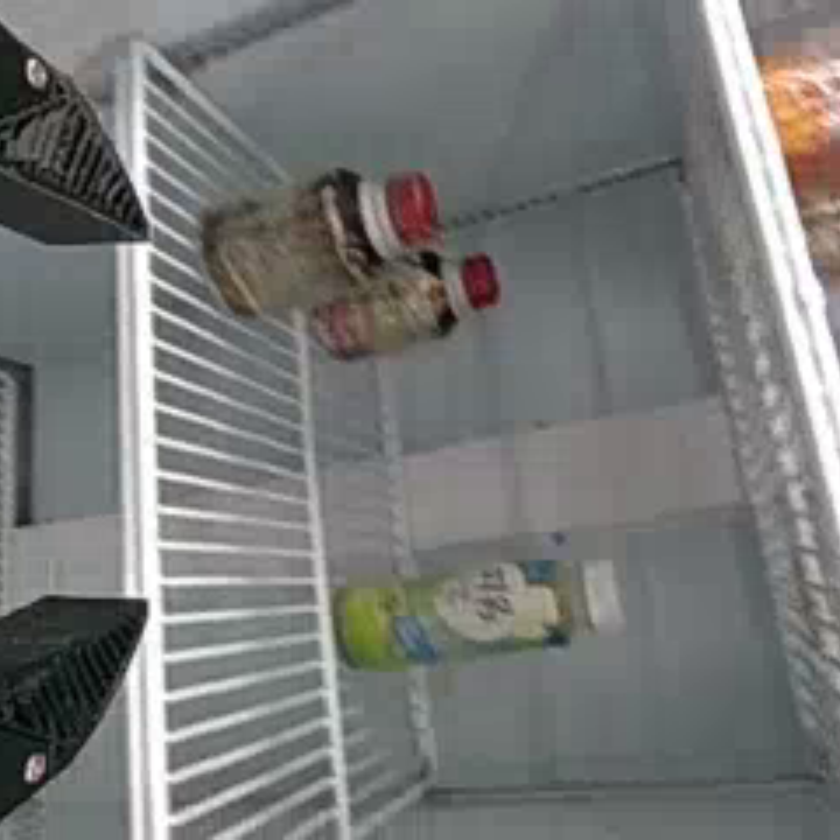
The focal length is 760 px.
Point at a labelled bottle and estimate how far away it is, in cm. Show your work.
Location: (295, 243)
Edge pixels: (212, 273), (436, 203)
Apparent size = √((436 − 212)² + (273 − 203)²) = 235 px
Physical size ≈ 12.7 cm
Depth = focal length × physical size ÷ apparent size = 760 × 12.7 ÷ 235 = 41.1 cm
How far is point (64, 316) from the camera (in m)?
0.76
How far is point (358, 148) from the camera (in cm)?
54.5
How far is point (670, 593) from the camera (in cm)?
58.2
